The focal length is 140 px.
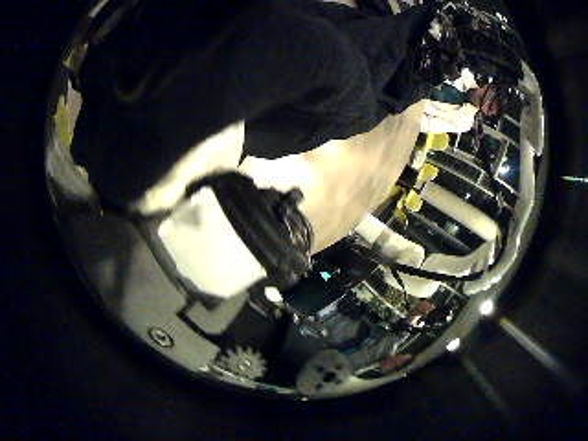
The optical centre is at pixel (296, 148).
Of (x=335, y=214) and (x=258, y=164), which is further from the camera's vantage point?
(x=335, y=214)

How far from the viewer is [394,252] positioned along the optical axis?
1.127 ft

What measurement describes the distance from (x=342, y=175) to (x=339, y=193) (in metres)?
0.044

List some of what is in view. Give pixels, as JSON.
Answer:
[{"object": "clothing", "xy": [239, 74]}]

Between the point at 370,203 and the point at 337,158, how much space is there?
269 mm

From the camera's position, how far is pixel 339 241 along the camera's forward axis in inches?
20.08

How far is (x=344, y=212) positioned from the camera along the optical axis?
1.002ft

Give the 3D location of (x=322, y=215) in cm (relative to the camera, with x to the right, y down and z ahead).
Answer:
(5.3, 13.5, 26.0)

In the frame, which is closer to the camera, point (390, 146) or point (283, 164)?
point (283, 164)

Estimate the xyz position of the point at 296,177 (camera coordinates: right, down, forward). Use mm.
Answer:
(1, 39, 190)

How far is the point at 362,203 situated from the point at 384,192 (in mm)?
143

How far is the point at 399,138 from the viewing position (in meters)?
0.337

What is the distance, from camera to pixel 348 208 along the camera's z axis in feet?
1.008

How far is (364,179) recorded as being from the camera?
11.70 inches

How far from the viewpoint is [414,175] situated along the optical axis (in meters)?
2.473

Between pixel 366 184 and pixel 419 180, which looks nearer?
pixel 366 184

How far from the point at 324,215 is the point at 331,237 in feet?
0.423

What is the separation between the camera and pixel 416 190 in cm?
217.2
